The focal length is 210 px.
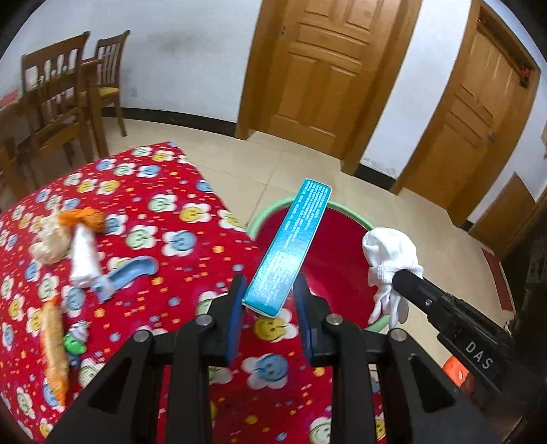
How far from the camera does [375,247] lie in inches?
6.07

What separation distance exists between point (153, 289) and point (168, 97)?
185.8cm

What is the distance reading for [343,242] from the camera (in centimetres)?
39.2

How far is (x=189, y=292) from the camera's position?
0.599 feet

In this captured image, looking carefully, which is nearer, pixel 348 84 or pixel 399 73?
pixel 399 73

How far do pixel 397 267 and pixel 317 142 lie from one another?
1713 millimetres

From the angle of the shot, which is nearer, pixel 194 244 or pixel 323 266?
pixel 194 244

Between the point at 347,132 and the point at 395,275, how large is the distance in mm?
1691

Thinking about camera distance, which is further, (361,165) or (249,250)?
(361,165)

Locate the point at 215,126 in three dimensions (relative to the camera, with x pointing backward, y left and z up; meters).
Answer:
(-1.558, 0.469, 0.775)

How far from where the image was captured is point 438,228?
4.619ft

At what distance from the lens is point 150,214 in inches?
9.29

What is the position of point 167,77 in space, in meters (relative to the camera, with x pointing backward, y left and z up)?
(-1.296, 0.871, 1.200)

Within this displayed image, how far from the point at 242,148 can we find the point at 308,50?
927 millimetres

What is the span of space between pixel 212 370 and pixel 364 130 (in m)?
1.560

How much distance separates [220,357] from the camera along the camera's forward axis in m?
0.062

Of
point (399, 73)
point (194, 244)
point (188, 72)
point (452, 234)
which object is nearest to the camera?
point (194, 244)

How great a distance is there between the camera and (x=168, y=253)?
20.6 centimetres

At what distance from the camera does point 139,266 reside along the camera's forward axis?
17.8 centimetres

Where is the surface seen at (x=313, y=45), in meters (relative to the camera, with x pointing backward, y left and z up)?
(-1.142, -0.295, 1.288)

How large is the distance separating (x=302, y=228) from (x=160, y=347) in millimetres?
93

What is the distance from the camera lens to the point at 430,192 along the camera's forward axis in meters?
1.627

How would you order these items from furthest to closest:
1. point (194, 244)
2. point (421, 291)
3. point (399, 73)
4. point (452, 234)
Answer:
point (452, 234)
point (399, 73)
point (194, 244)
point (421, 291)
